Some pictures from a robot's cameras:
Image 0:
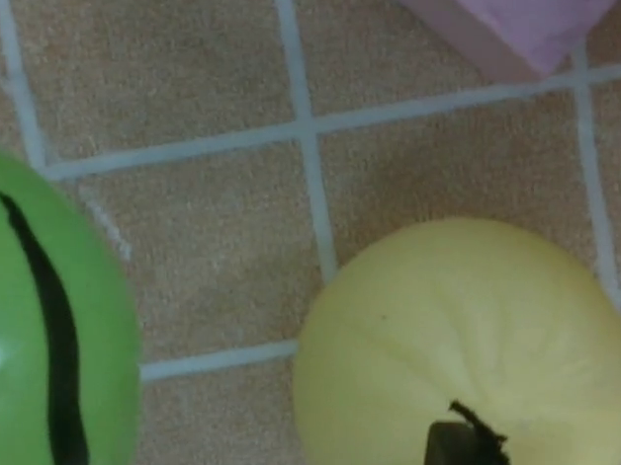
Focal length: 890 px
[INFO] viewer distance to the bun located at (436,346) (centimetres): 13.4
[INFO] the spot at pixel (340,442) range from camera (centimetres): 13.8
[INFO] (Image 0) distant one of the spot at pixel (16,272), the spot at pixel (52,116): spot at pixel (52,116)
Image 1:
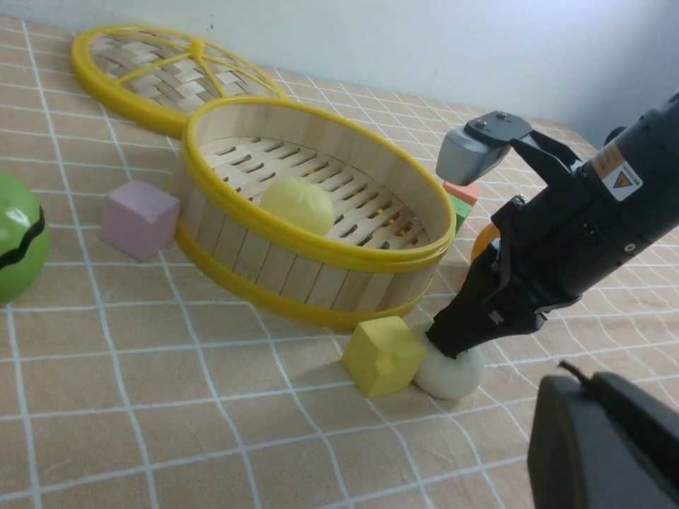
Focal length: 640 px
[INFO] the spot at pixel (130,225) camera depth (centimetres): 40.6
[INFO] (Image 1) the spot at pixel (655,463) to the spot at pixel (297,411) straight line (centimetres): 29.2
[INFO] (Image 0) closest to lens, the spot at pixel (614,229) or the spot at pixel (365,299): spot at pixel (365,299)
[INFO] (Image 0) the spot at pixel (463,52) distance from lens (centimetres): 15.8
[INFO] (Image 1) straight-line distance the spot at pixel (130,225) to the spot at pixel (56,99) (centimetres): 20.7
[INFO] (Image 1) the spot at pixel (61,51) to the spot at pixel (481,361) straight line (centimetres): 49.3
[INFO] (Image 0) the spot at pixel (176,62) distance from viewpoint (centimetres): 15.9
